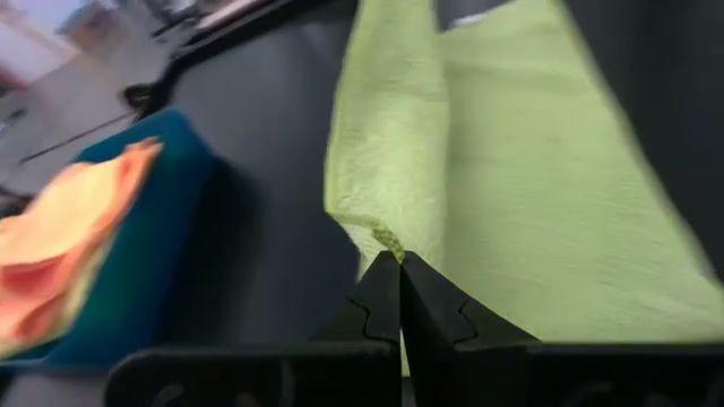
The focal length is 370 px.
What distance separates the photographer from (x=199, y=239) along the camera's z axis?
1.167 ft

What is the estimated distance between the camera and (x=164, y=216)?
33.5 cm

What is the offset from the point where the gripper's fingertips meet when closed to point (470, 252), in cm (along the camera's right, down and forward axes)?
(5.2, 0.7, 10.7)

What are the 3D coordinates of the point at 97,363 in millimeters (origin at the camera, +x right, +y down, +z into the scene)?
(-198, 115, 268)

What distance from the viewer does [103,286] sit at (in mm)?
276

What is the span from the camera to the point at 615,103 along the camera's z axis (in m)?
0.226

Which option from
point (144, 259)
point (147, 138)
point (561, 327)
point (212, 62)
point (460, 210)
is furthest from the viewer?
point (212, 62)

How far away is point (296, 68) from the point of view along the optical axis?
1.476 feet

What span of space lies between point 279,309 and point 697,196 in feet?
0.829

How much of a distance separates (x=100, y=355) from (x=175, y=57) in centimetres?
56.3

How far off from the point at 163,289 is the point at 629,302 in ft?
1.120

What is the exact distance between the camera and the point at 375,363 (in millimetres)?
35

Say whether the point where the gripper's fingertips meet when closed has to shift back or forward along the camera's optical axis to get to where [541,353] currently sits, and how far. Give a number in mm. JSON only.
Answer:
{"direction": "back", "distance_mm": 74}

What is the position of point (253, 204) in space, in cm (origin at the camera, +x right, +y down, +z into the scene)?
(-10.4, -0.4, 34.4)

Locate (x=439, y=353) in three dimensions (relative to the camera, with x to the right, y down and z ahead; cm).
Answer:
(1.4, 2.6, 6.6)

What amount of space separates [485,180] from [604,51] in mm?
125

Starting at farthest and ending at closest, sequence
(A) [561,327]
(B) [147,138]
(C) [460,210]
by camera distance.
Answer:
1. (B) [147,138]
2. (C) [460,210]
3. (A) [561,327]

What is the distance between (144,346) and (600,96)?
38.8cm

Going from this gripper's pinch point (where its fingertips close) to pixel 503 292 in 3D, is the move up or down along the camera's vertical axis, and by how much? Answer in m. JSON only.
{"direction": "down", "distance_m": 0.026}

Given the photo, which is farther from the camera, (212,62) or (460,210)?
(212,62)

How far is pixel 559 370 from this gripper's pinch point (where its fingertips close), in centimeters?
7.5

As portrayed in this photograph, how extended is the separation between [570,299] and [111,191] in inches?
14.25

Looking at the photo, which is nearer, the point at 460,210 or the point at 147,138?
the point at 460,210

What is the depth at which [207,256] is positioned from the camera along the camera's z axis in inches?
13.22

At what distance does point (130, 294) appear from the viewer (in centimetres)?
29.5

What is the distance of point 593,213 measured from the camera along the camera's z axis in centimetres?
19.8

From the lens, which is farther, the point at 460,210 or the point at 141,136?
the point at 141,136
